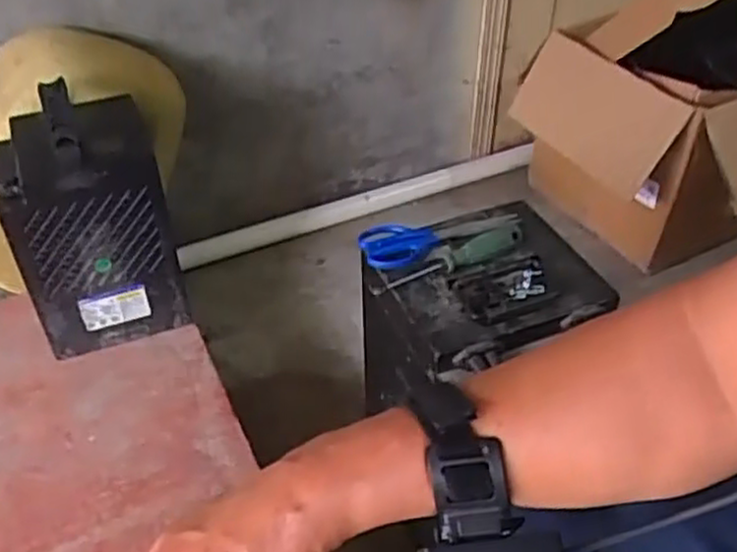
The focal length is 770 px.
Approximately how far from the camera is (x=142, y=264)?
0.922m

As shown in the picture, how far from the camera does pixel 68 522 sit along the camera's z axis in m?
0.791

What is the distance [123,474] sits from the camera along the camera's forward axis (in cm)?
83.9

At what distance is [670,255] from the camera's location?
123.5 cm

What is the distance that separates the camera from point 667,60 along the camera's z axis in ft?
3.690

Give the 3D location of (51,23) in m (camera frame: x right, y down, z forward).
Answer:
(-0.405, -0.323, 0.986)

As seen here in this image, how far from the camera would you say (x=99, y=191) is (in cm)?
82.3

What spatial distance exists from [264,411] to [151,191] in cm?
32.5

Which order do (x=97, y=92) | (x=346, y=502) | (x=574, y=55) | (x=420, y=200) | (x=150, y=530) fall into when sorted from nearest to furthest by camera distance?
(x=346, y=502) < (x=150, y=530) < (x=97, y=92) < (x=574, y=55) < (x=420, y=200)

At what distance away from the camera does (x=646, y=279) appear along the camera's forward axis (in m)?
1.254

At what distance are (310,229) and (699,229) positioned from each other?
2.046ft

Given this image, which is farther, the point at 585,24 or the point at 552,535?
the point at 585,24

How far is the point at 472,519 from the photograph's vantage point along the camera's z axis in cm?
38.1

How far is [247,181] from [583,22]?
0.628 metres

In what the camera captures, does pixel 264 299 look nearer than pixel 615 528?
No

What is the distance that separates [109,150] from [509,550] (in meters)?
0.654

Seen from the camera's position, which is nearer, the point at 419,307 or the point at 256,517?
the point at 256,517

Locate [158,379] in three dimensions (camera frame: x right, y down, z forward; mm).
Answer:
(-256, 126, 934)

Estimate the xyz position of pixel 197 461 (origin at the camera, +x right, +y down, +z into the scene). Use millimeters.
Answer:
(-190, 207, 849)

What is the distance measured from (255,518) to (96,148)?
59.5cm

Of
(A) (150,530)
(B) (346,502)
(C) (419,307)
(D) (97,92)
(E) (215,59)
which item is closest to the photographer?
(B) (346,502)

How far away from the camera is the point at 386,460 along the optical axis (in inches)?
14.56

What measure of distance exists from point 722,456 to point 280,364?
0.812m
